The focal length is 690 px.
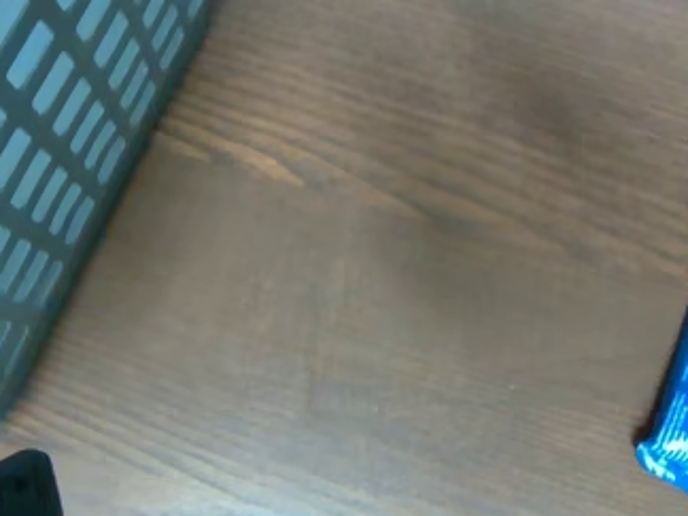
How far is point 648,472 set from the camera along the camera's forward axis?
0.37m

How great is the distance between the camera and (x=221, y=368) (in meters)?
0.40

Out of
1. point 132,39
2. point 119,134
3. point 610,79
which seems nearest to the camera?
point 132,39

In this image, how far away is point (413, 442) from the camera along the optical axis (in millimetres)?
383

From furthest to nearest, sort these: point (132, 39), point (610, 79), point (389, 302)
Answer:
point (610, 79), point (389, 302), point (132, 39)

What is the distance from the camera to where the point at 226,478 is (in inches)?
15.09

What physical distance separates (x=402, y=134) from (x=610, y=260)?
14.7cm

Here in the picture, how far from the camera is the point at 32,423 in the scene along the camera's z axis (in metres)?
0.40

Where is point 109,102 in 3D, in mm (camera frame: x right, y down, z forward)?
(-114, -76, 342)

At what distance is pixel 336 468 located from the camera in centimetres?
38.2

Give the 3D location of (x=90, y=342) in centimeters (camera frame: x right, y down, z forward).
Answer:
(-14.6, 4.9, 40.6)

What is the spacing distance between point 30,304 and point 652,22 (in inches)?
16.19

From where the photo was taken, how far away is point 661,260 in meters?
0.40

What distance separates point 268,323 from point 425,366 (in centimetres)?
9.4

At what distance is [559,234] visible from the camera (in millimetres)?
408

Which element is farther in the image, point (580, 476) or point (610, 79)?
point (610, 79)

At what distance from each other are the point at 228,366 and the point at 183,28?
19.4 centimetres

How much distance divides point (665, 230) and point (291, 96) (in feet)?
0.80

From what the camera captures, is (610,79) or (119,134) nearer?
(119,134)

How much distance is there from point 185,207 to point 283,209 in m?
0.06

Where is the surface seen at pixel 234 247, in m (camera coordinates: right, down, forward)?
(-0.065, -0.006, 0.416)

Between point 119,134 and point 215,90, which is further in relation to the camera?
point 215,90

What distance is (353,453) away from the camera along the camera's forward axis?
383 millimetres
